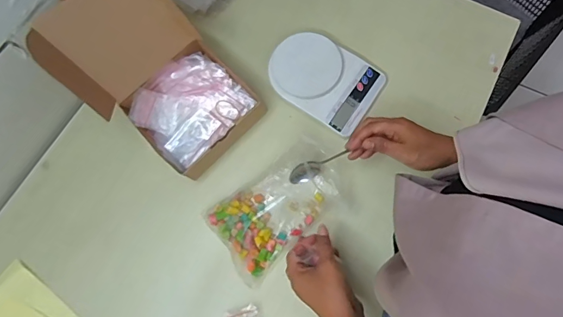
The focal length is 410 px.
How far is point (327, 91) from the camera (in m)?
0.674
